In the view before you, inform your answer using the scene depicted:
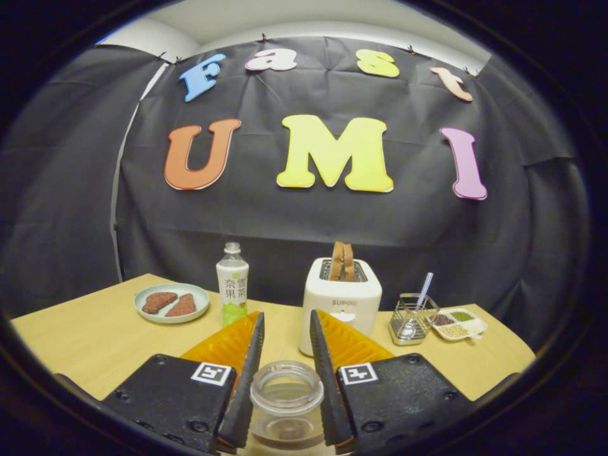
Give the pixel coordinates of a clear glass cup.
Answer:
(287, 396)

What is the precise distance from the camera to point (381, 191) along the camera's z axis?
1.829 ft

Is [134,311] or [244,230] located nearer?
[134,311]

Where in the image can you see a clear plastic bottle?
[232,284]

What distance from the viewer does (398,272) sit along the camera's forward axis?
21.63 inches

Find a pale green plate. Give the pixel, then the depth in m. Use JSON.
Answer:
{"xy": [141, 311], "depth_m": 0.314}

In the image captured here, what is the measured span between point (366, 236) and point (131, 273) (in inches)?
37.97

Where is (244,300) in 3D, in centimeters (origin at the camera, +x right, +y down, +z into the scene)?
(-11.3, 16.1, 36.0)

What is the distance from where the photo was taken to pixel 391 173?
558mm

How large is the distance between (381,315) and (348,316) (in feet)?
0.931

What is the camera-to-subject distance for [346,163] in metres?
0.574

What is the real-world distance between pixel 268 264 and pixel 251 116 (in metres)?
0.580

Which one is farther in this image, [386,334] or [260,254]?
[260,254]

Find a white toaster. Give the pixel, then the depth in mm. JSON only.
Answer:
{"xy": [341, 297], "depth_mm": 287}

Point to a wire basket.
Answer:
(413, 318)

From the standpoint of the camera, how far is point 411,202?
541mm

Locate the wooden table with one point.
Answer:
(87, 335)

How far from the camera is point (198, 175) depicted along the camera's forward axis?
600 millimetres

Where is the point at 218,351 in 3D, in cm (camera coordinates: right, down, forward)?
(-4.3, 7.3, 8.0)

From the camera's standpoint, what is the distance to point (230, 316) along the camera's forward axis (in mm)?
345

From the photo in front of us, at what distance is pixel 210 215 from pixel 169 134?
47.4cm

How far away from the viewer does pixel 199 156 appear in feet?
1.987

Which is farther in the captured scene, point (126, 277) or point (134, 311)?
point (126, 277)
